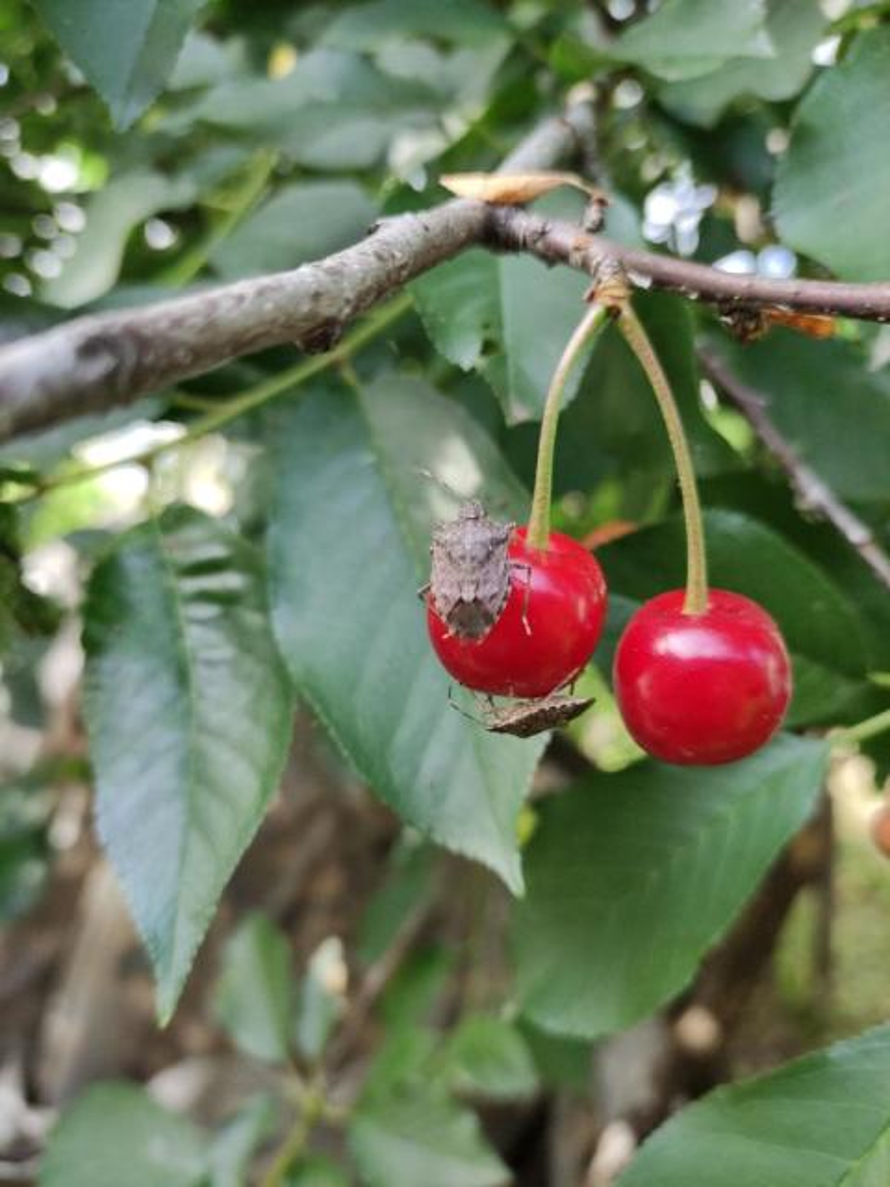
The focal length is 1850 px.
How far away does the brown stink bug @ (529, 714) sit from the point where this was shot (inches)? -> 8.3
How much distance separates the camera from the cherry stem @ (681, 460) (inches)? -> 8.7
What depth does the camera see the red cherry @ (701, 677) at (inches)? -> 8.7
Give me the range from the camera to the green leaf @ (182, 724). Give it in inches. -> 10.3
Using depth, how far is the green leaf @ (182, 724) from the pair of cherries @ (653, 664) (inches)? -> 2.9
